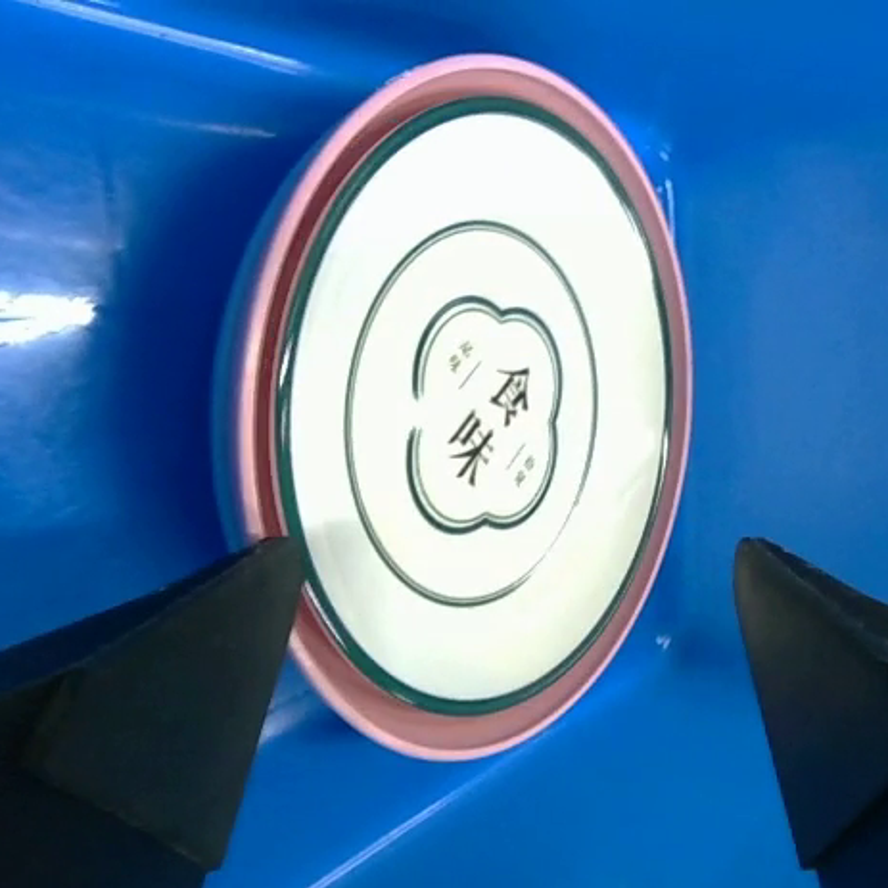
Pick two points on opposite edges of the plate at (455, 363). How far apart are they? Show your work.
Real size: about 18.0 cm
Edge pixels: (444, 758), (463, 57)
Size in pixels = sqrt((463 - 444)^2 + (758 - 57)^2) = 701 px
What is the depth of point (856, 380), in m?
0.305
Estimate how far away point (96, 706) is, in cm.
8.1
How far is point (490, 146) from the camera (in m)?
0.200
